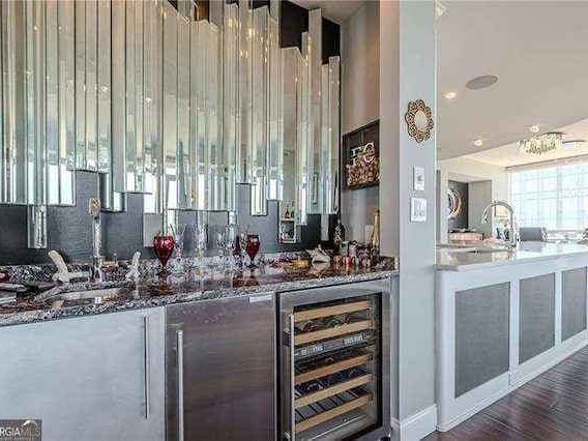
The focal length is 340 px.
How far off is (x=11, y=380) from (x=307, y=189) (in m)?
1.72

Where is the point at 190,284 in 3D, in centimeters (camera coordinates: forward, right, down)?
(147, -44, 27)

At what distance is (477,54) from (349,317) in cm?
251

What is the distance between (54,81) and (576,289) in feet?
13.4

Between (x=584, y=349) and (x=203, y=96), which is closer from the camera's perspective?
(x=203, y=96)

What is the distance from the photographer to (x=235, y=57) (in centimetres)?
203

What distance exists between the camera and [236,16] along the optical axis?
203 cm

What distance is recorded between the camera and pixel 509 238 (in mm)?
3437

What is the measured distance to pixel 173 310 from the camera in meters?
1.27

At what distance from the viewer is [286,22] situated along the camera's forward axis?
2.31 meters

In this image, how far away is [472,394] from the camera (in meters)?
2.09

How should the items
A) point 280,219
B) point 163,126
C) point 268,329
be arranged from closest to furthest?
point 268,329, point 163,126, point 280,219

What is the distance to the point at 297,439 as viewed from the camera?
5.37ft

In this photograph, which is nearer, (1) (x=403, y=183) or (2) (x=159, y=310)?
(2) (x=159, y=310)

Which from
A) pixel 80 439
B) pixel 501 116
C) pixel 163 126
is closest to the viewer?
pixel 80 439

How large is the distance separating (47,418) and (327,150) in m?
1.99

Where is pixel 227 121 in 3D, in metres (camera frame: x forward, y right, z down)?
(2.00, -0.39, -0.58)

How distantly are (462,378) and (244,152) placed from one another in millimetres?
1903

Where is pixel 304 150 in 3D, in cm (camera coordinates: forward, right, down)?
(231, 8, -47)

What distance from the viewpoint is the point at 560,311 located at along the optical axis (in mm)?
2777

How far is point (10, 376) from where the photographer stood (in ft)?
3.36

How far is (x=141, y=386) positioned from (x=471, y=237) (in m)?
9.02

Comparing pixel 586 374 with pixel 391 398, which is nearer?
pixel 391 398
